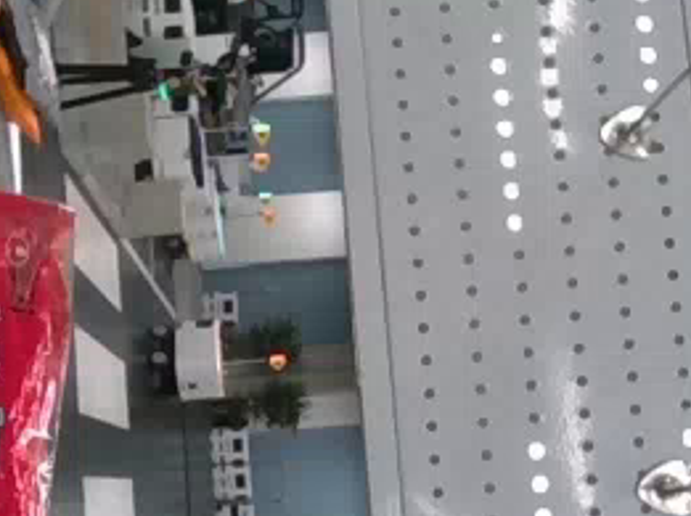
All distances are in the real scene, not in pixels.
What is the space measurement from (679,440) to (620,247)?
0.097m

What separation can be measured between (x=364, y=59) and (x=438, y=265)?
110 millimetres

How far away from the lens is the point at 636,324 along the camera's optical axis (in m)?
0.514

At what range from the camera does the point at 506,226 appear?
1.702 feet

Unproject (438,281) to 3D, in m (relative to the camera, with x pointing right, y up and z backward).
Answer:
(0.044, -0.012, -0.510)

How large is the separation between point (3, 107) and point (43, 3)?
242 millimetres

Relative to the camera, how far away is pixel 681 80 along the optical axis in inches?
21.20

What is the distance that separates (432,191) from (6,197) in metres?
0.210

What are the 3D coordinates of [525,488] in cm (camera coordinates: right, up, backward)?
(8.5, -11.0, -49.4)

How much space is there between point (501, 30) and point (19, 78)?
1.338 m

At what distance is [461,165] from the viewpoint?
52.3cm

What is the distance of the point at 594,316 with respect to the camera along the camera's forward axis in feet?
1.684

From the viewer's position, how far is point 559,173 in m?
0.526

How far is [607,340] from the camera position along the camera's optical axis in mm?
511

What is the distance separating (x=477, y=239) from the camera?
1.694 feet

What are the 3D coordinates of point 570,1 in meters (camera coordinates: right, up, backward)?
(0.110, 0.126, -0.544)

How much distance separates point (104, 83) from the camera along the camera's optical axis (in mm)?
2460
